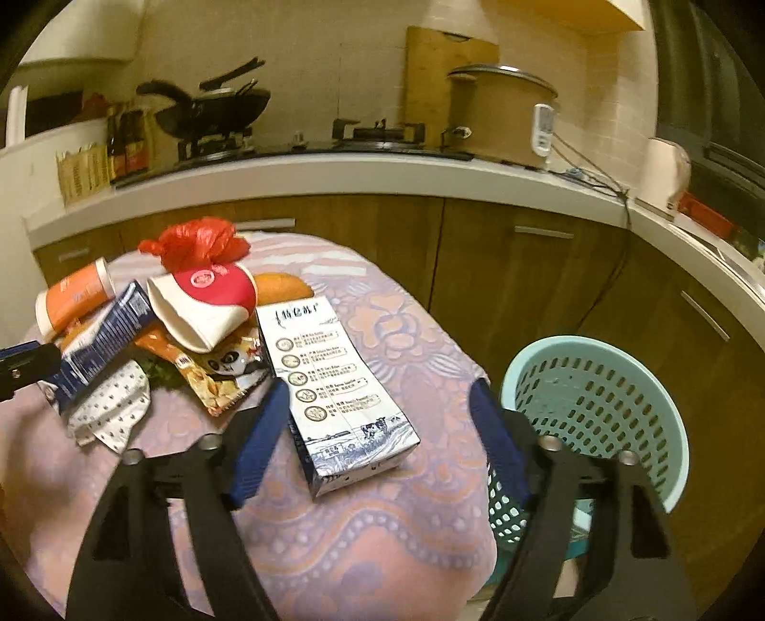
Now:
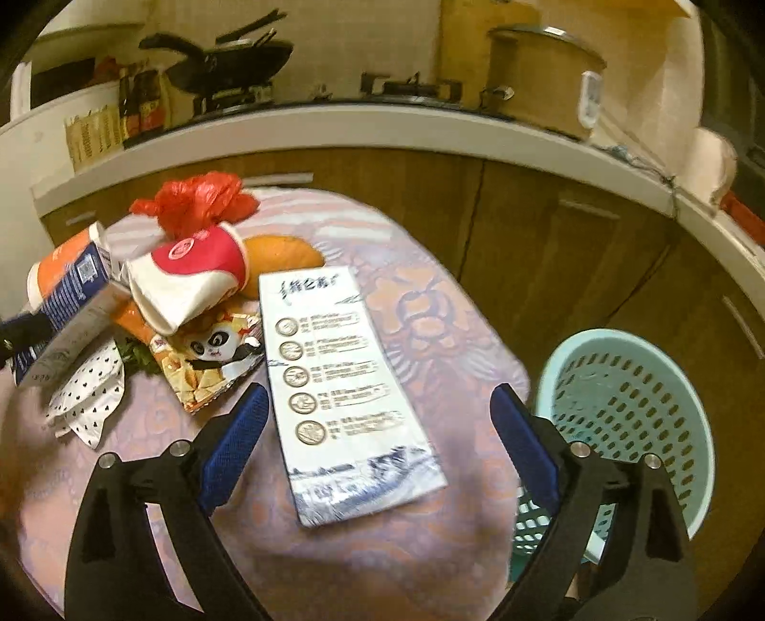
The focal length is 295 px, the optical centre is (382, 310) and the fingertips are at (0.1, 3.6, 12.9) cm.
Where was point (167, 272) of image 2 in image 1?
[194, 301]
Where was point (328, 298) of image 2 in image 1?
[313, 321]
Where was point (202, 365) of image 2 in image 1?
[220, 377]
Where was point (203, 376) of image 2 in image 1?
[222, 386]
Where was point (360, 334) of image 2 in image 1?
[341, 345]
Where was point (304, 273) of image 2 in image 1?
[294, 303]
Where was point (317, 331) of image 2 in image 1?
[308, 345]
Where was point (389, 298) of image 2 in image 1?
[368, 321]
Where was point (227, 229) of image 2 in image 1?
[236, 268]
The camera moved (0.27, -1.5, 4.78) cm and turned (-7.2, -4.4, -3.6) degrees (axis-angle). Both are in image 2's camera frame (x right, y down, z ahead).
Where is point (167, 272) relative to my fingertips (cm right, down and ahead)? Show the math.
Match in image 1: (194, 301)
Lens distortion: too large to triangulate
Estimated depth ~ 13.4 cm
Right of the camera ~ -12.3 cm
Down from the camera ~ -2.2 cm
Offset = (right, down, depth) - fingertips = (-12.3, -2.2, 13.4) - (0.1, 3.6, 12.9) = (-12.4, -5.8, 0.5) cm
Between the fingers? no
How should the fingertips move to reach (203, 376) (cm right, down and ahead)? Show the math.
Match in image 1: (222, 386)
Lens distortion: too large to triangulate
Estimated depth ~ 13.5 cm
Right of the camera ~ -9.6 cm
Down from the camera ~ 3.5 cm
Offset = (right, down, depth) - fingertips = (-9.6, 3.5, 13.5) - (0.1, 3.6, 12.9) = (-9.7, -0.1, 0.6) cm
Between the fingers? no
